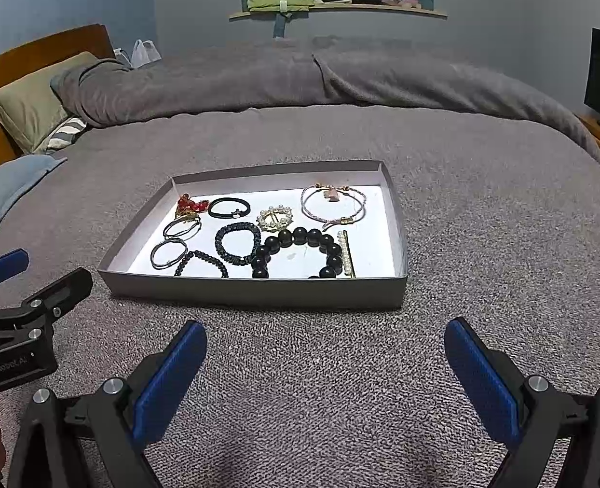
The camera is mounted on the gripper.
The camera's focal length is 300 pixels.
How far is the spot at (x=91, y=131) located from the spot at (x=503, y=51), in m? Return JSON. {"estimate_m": 2.684}
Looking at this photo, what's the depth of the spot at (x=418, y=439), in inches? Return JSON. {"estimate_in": 5.5}
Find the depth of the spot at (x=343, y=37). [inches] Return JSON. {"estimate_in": 41.2}
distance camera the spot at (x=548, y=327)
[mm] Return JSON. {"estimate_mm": 173}
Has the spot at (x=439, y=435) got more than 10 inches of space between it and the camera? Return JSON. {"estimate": false}
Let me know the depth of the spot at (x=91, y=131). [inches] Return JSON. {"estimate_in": 33.8}
